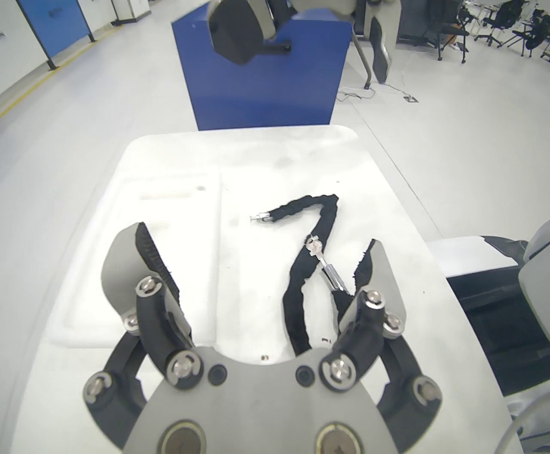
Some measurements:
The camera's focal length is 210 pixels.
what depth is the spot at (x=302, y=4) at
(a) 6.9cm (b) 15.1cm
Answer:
b
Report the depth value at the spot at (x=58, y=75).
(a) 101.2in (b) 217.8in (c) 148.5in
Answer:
a
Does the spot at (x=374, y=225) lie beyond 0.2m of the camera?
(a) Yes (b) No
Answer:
a
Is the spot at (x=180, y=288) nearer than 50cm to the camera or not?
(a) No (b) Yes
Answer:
b
